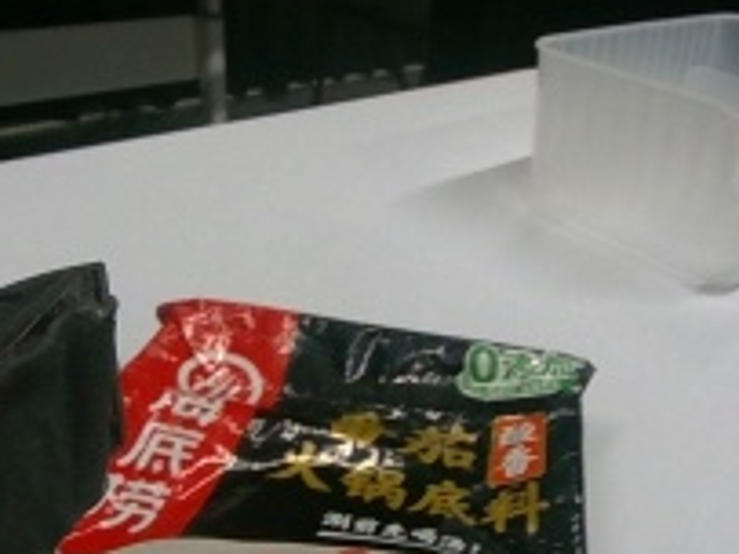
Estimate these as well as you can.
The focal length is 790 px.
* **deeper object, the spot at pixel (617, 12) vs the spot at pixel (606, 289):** the spot at pixel (617, 12)
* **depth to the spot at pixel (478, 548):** 7.8 in
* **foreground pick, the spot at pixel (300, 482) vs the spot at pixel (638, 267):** the spot at pixel (300, 482)
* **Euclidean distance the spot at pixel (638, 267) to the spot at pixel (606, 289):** 1.3 in
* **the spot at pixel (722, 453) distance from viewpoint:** 10.7 in
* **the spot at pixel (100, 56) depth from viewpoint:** 71.0 in
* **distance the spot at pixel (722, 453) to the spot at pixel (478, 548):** 4.8 in
